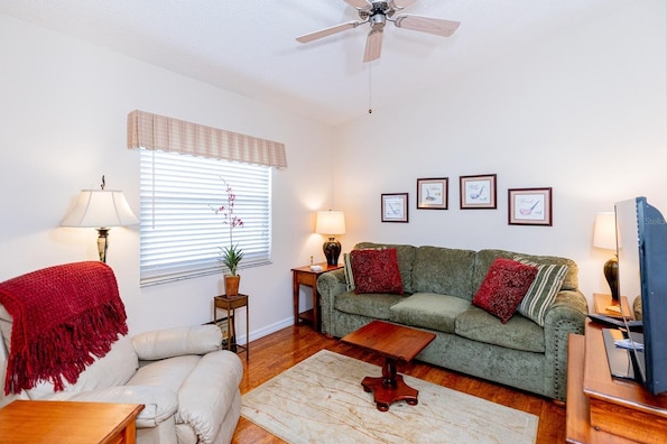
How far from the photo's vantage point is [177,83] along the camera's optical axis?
2.81m

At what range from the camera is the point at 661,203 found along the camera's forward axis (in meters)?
2.71

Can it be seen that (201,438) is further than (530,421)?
No

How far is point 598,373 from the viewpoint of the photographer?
1.17 m

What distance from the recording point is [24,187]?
1999mm

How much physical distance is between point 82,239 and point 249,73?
1.90m

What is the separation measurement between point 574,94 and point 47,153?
165 inches

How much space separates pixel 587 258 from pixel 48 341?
387cm

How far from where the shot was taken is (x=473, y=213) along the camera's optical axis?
356 cm

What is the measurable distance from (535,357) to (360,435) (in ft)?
4.54

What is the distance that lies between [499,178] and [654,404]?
273cm

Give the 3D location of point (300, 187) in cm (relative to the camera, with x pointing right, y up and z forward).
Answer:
(-40, 42, 404)

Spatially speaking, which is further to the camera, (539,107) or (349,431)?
(539,107)

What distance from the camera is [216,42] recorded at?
2.47m

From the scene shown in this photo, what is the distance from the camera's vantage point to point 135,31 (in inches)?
88.3

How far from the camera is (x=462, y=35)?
2.84 meters

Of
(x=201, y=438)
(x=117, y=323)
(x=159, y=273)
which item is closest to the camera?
(x=201, y=438)

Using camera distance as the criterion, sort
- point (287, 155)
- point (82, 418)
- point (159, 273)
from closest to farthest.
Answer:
1. point (82, 418)
2. point (159, 273)
3. point (287, 155)

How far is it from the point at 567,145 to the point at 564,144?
29 millimetres

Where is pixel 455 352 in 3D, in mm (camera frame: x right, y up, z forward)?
(995, -1065, 2731)

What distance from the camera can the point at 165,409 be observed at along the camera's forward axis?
130cm

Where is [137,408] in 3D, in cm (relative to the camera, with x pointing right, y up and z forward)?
(-70, -66, 116)

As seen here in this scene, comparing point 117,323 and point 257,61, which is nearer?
point 117,323
